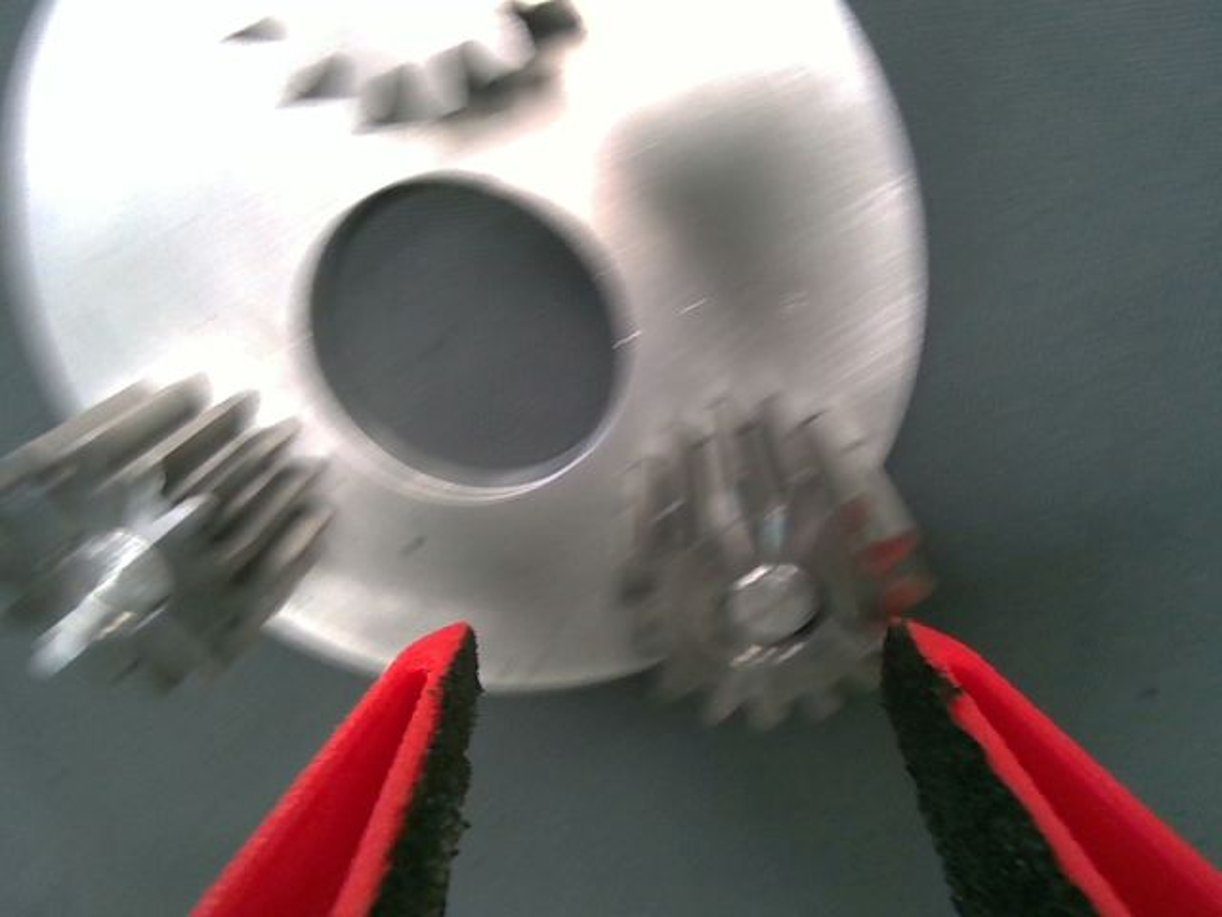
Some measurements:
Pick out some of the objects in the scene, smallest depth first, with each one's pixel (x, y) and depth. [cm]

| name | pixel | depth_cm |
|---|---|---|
| small metal gear | [400, 67] | 9.6 |
| small metal gear | [157, 533] | 10.0 |
| round metal plate | [737, 180] | 10.2 |
| small metal gear | [770, 562] | 10.7 |

